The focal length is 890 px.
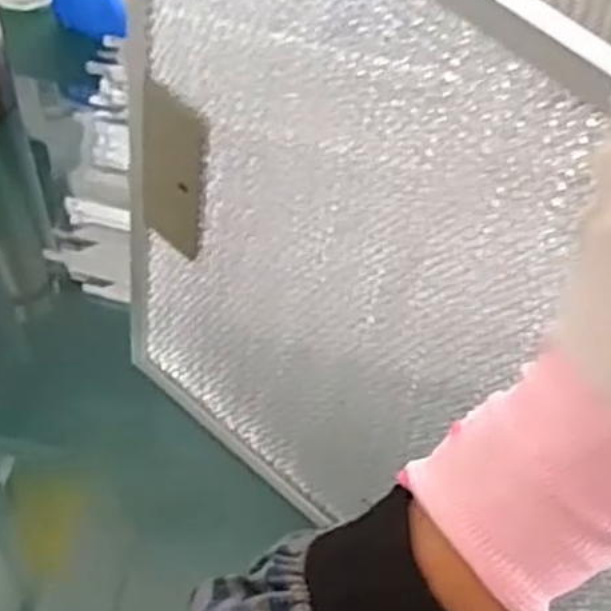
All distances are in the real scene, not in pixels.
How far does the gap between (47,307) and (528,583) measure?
0.734 meters

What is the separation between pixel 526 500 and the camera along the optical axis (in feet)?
0.731

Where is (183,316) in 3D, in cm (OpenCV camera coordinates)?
(-7.0, 0.8, 51.4)

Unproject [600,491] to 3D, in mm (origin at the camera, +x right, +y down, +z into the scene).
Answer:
(73, 46, 215)

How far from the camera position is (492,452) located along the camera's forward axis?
0.767ft

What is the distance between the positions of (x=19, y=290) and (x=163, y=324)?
1.238 feet

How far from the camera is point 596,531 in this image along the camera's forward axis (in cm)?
21.8

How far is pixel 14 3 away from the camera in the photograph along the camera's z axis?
801 millimetres

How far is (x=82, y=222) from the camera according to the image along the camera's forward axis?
2.025 feet

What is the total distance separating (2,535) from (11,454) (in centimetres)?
13.4

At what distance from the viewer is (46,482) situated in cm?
116.3

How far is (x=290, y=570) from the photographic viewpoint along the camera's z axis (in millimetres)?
253

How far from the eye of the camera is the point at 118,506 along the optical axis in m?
1.270

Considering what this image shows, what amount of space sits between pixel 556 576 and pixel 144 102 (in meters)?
0.302

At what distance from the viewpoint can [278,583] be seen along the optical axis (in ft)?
0.824

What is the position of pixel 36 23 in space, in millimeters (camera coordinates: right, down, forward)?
(-240, -249, 829)
